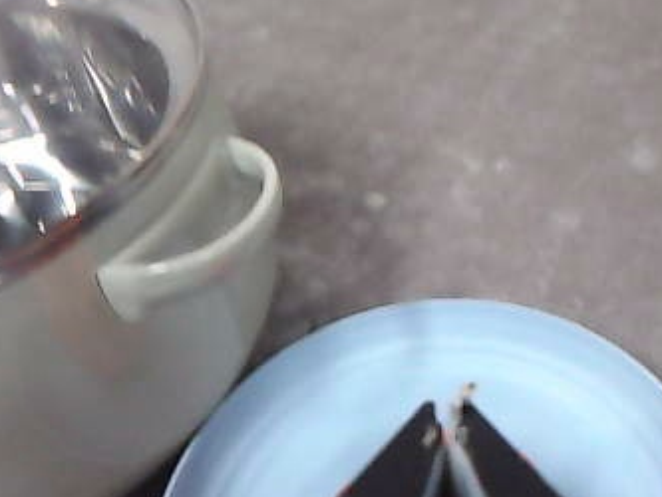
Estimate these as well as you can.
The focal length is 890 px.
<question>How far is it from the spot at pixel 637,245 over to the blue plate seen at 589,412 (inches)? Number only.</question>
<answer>4.2</answer>
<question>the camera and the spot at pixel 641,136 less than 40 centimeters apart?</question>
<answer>nope</answer>
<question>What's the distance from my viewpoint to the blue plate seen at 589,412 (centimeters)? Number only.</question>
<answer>35.2</answer>
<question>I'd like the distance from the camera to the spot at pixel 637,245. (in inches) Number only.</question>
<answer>16.6</answer>
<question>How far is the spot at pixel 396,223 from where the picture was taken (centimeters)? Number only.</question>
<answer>45.9</answer>
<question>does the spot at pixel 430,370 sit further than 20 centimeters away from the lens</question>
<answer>yep</answer>
